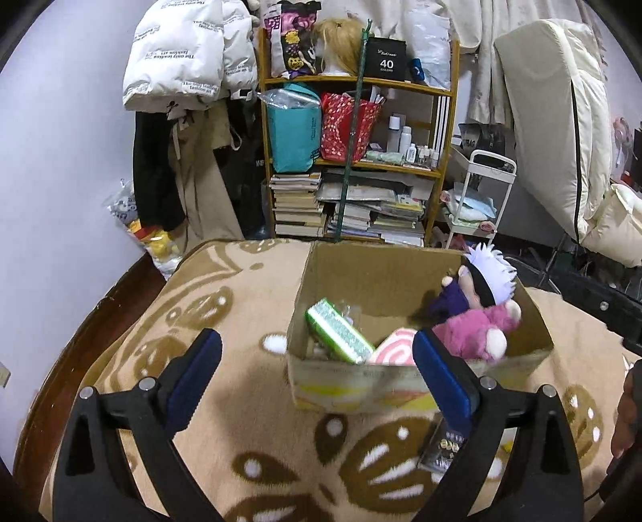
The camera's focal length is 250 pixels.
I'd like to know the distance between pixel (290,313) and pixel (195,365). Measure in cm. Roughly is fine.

24 cm

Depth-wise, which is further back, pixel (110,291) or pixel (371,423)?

pixel (110,291)

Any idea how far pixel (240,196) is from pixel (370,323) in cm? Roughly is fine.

90 cm

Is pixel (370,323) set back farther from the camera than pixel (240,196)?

nope

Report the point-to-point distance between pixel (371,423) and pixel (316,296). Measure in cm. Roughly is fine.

16 cm

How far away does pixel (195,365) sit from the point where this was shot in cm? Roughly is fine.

8 cm

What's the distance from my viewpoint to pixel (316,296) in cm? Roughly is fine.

30 cm

